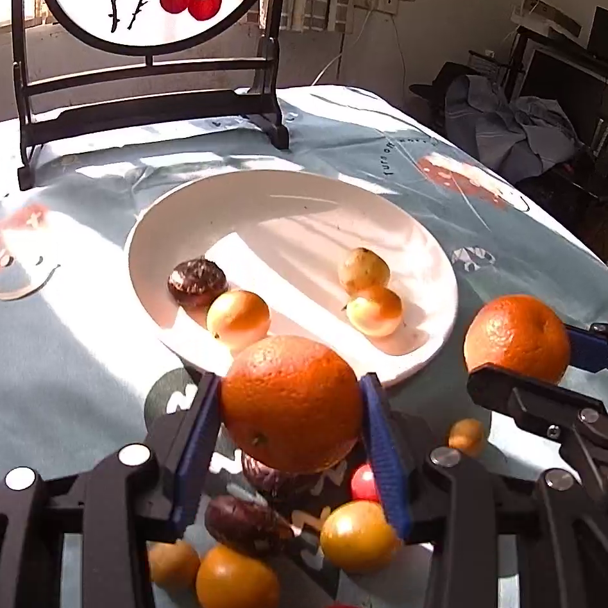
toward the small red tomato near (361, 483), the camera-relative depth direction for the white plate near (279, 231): closer
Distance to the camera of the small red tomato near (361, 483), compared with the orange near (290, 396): farther.
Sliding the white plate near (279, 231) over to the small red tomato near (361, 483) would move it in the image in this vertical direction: down.
